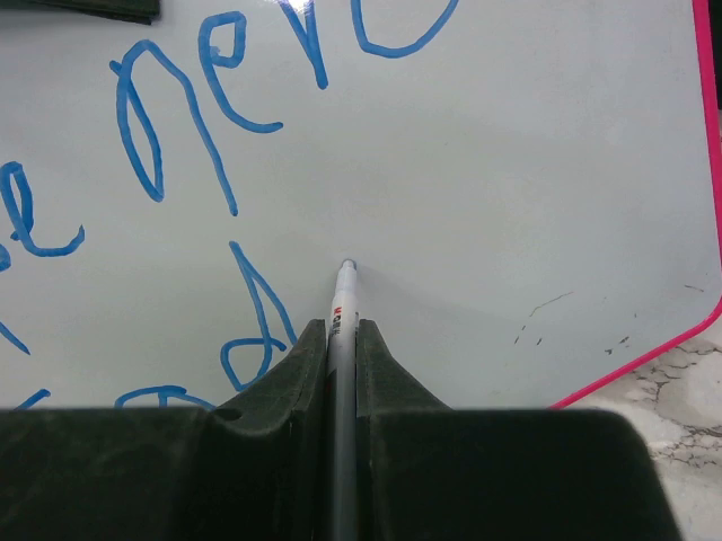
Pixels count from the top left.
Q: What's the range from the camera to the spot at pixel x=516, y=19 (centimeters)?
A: 16.3
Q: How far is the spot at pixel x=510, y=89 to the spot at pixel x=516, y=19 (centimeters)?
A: 2.4
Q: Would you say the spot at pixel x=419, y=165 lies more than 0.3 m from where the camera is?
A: No.
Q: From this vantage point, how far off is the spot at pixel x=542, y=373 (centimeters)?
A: 24.0
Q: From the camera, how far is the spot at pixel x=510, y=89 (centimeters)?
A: 17.3
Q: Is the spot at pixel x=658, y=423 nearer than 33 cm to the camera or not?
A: Yes.
